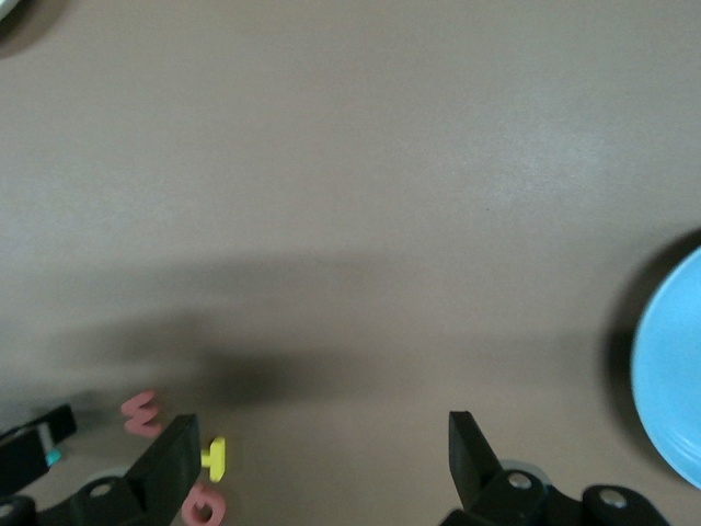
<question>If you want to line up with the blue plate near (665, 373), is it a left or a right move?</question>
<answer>right</answer>
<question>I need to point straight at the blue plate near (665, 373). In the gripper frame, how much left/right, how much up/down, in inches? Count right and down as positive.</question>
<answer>[8.9, 1.1]</answer>
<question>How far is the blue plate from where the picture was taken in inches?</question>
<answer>11.3</answer>
